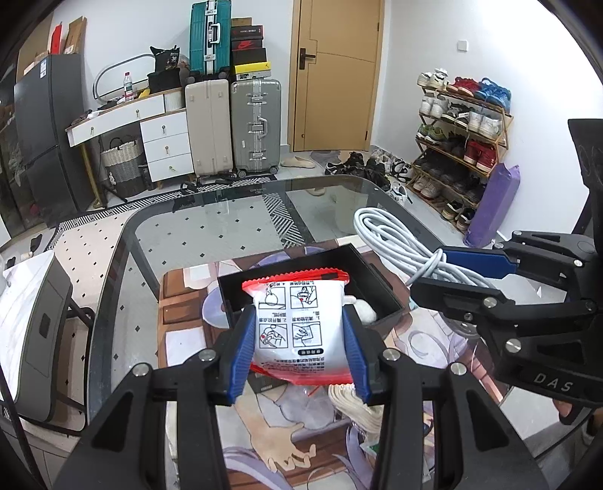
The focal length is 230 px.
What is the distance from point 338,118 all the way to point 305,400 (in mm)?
2392

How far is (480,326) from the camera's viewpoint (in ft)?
0.269

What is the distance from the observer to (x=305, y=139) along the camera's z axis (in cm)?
209.5

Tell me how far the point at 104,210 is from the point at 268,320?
1.961m

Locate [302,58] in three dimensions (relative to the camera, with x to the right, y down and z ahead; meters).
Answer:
(0.026, -1.700, 1.519)

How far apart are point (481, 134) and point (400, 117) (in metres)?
1.141

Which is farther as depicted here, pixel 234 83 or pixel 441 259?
pixel 234 83

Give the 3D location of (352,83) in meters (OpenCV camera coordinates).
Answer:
(0.523, -1.649, 1.807)

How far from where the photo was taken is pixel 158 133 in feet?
3.998

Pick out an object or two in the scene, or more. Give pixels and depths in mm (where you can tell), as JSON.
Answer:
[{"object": "white plush toy", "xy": [364, 311]}, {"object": "printed anime mat", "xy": [286, 434], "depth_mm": 183}, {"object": "glass desk", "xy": [124, 271]}, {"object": "open black box", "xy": [381, 287], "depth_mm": 255}]

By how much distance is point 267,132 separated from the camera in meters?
1.461

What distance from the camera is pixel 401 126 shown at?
186.4 cm

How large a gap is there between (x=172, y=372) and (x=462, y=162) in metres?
1.616

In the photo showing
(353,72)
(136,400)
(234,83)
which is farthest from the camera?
(353,72)

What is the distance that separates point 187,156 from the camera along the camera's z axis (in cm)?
141.4

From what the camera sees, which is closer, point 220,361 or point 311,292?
point 220,361

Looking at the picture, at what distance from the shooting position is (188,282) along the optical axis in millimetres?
328

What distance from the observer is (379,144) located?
2.256 meters
